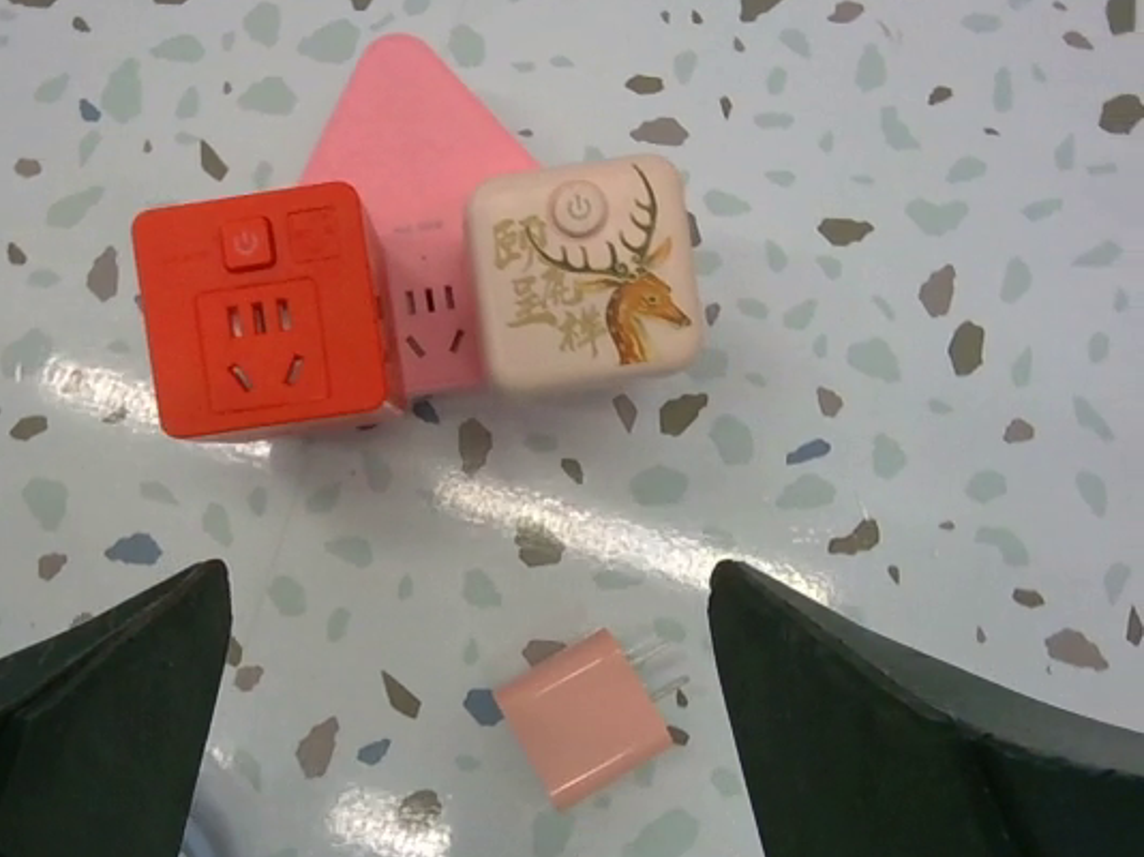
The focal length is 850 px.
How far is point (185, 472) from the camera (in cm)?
29.8
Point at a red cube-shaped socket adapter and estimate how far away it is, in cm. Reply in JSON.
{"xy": [271, 339], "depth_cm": 21.3}
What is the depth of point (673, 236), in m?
0.21
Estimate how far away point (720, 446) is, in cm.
29.6
